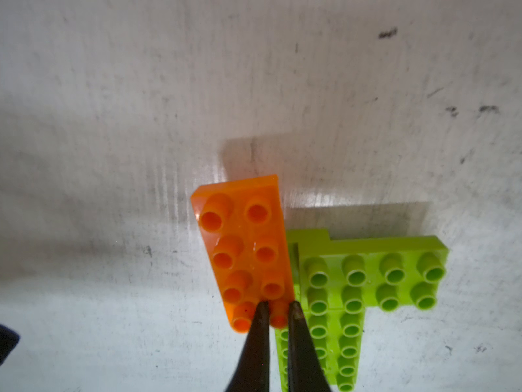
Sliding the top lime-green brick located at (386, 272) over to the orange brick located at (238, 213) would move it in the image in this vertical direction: up.
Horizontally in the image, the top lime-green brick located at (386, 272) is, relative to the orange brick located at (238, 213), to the right.
